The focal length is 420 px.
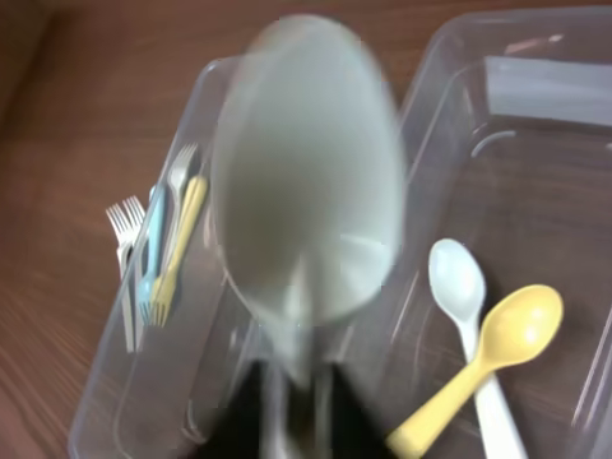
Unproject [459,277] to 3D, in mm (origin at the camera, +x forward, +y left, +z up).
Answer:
(269, -99, -31)

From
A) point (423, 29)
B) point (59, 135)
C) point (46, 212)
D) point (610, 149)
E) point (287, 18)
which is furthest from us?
point (59, 135)

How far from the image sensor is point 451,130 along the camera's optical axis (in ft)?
0.887

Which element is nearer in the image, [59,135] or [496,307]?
[496,307]

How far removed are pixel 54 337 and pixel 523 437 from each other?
50.5 centimetres

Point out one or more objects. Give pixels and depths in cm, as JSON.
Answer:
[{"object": "pale spoon", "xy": [306, 230], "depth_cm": 9.1}, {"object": "white spoon", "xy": [459, 287], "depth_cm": 26.7}, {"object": "yellow spoon", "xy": [491, 351], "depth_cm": 24.7}]

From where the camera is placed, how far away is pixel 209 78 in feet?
1.068

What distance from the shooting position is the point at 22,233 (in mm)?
610

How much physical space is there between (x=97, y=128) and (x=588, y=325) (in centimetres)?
61.0

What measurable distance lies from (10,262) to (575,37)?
71.5 centimetres

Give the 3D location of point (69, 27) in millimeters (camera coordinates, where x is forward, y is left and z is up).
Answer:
(734, 430, 368)

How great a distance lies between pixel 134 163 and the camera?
0.514 metres

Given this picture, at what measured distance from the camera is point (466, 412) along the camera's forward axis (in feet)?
0.836

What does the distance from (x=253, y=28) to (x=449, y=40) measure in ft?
1.003

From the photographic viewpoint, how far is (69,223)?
550mm

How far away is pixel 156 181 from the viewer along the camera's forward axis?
482 millimetres

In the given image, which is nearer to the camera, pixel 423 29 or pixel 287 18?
pixel 423 29

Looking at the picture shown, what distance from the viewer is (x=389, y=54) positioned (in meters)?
0.366
